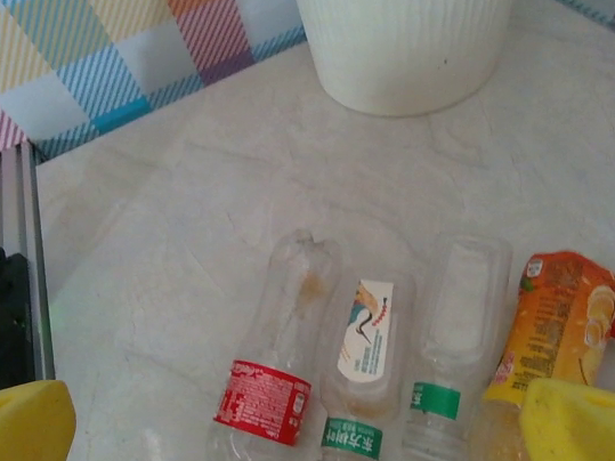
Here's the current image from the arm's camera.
Input: What's the camera depth reading for pixel [37, 50]? Give it in inches. Leave out the unit.
Output: 21.7
Input: From the camera, how far is pixel [596, 150]? Give it in inches. Leave out the unit.
Output: 17.4
Input: What depth would a depth sensor at the camera report for pixel [571, 413]? Give it in inches. Leave out the unit.
Output: 3.1
Input: Do you think pixel [159, 428] or pixel [102, 334] is closer to the camera?
Output: pixel [159, 428]
Input: How far away does pixel [531, 164] sit from the point where this was shot? Give it in inches. Leave out the unit.
Output: 17.6
